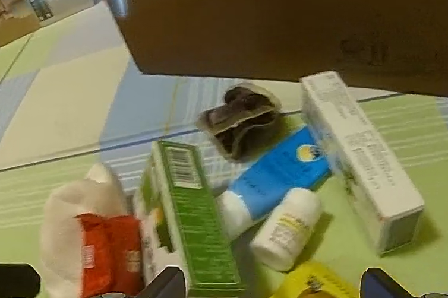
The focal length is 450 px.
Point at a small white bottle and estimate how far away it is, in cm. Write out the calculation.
Location: (289, 228)
Opposite edges: (264, 265), (313, 192)
Apparent size = √((313 − 264)² + (265 − 192)²) = 88 px
Real size ≈ 5.4 cm
Distance from the camera = focal length × real size ÷ apparent size = 450 × 5.4 ÷ 88 = 27.6 cm
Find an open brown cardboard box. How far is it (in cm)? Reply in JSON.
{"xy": [315, 28], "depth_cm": 33.0}
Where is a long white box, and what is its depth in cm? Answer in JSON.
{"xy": [361, 162], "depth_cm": 25.6}
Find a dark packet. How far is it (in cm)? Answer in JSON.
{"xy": [240, 116], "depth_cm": 30.7}
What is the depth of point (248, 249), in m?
0.286
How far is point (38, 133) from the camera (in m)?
0.424
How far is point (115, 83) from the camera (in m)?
0.448
